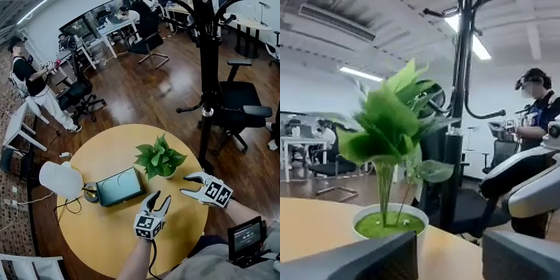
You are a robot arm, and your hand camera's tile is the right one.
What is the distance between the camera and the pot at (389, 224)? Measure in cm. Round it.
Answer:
22 cm
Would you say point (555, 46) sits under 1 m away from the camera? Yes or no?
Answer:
no
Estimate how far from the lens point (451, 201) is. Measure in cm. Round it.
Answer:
48 cm
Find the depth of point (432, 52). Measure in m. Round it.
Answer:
3.77 m
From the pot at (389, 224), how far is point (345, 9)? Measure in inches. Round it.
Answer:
136 in
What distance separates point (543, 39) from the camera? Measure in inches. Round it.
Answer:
93 in
